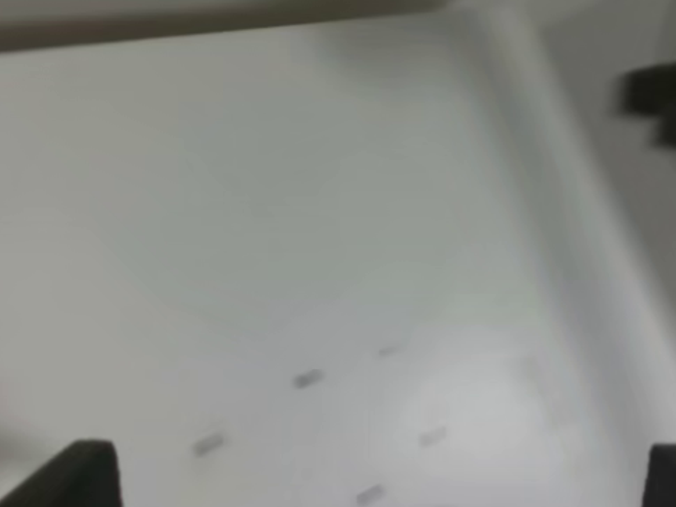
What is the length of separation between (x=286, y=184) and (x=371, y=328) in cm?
10.3

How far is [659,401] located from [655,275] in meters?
0.129

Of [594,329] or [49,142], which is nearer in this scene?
[49,142]

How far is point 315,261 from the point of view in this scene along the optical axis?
0.509 metres

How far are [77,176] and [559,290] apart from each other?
411mm

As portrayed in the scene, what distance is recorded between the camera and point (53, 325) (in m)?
0.385

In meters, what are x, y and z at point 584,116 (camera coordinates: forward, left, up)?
(0.810, -0.236, 0.131)

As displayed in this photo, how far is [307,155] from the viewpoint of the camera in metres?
0.534

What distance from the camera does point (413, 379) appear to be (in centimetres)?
53.5

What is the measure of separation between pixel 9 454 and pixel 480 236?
1.248 feet

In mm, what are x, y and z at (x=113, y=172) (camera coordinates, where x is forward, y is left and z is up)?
(431, 113, 41)

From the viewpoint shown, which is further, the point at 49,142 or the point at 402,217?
the point at 402,217

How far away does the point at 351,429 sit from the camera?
0.485m

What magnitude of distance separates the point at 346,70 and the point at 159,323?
0.249 meters

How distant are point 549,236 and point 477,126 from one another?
0.110 metres

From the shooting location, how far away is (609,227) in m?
0.773

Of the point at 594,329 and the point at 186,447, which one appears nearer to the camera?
the point at 186,447

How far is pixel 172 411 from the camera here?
0.410 metres

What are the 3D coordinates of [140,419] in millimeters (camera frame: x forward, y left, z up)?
(398, 92, -77)

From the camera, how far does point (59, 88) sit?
42.6cm

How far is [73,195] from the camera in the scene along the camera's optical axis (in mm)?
411
